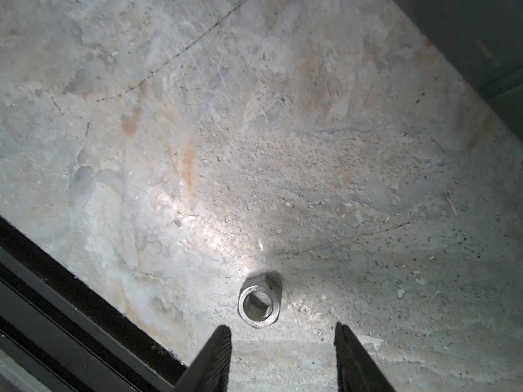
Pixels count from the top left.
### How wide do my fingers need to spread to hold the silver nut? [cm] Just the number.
2.3

